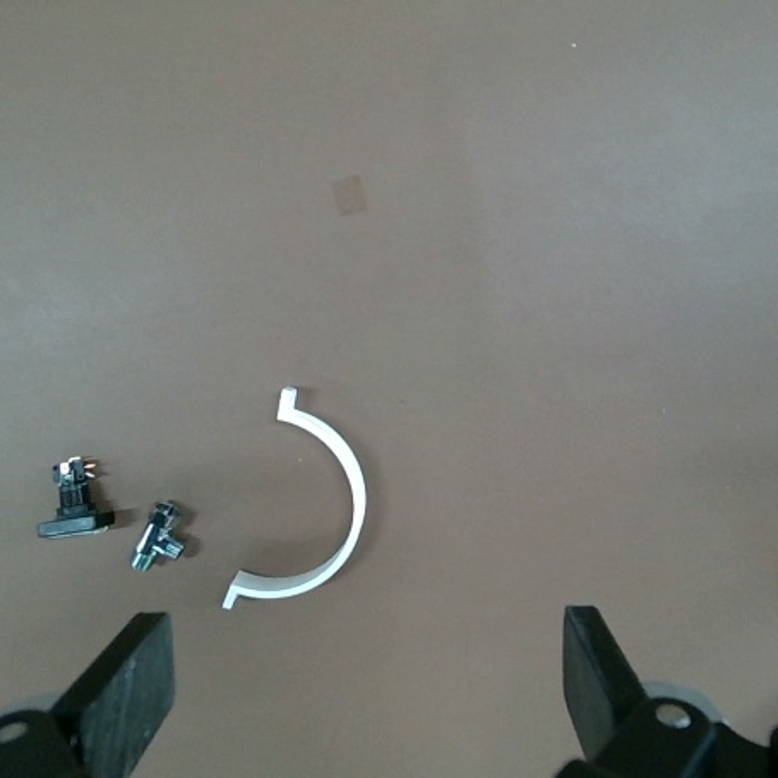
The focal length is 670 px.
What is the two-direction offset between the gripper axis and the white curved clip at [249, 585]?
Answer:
0.130 meters to the left, then 0.152 meters down
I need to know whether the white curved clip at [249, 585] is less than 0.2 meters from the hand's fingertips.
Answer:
nope
